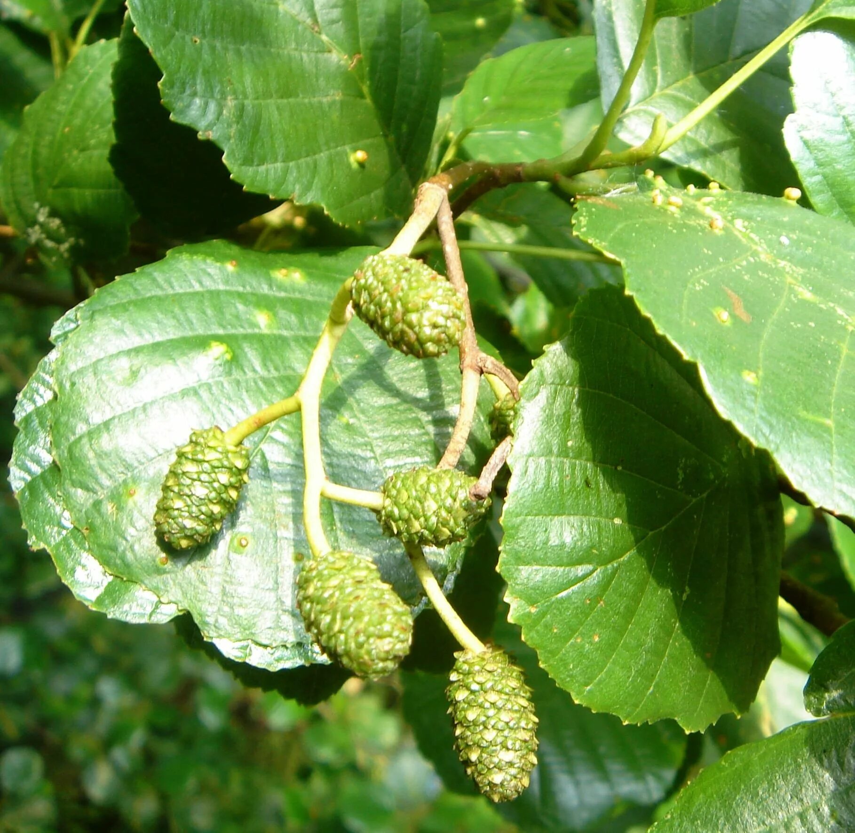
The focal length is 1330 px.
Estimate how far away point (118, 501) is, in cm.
16.6
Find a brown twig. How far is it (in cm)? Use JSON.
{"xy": [467, 341], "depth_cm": 16.1}
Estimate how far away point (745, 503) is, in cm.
18.6
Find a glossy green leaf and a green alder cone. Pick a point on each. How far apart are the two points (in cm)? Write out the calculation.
Glossy green leaf: at (225, 376), depth ~ 17.2 cm
Green alder cone: at (493, 721), depth ~ 15.3 cm
Offset across the image ~ 5.3 cm
Depth offset = 17.2 - 15.3 = 1.9 cm
Distance = sqrt(offset across the image**2 + depth offset**2) = sqrt(5.3**2 + 1.9**2) = 5.6 cm
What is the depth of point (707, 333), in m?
0.151
